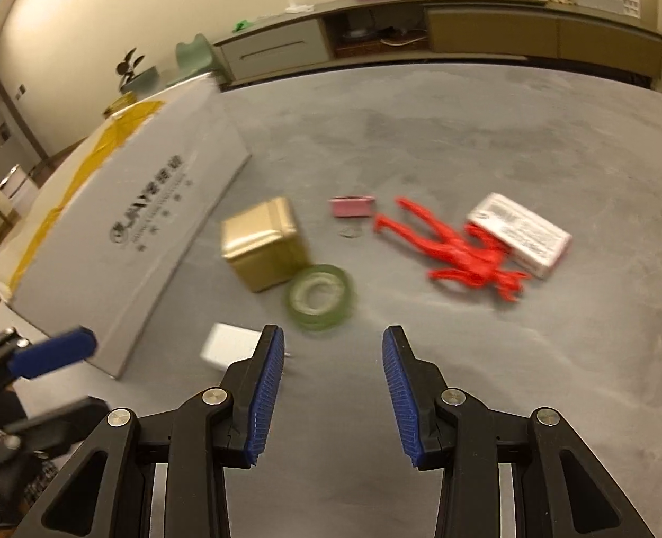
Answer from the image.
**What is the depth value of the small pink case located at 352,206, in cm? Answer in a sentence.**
The small pink case located at 352,206 sits 26.2cm from the camera.

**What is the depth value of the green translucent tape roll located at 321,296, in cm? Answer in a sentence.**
The green translucent tape roll located at 321,296 sits 22.9cm from the camera.

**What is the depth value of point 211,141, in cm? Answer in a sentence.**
Point 211,141 sits 30.9cm from the camera.

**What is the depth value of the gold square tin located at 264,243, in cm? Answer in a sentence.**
The gold square tin located at 264,243 sits 21.2cm from the camera.

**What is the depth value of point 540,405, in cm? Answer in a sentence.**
Point 540,405 sits 14.2cm from the camera.

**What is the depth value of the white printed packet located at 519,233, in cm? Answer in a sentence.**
The white printed packet located at 519,233 sits 19.4cm from the camera.

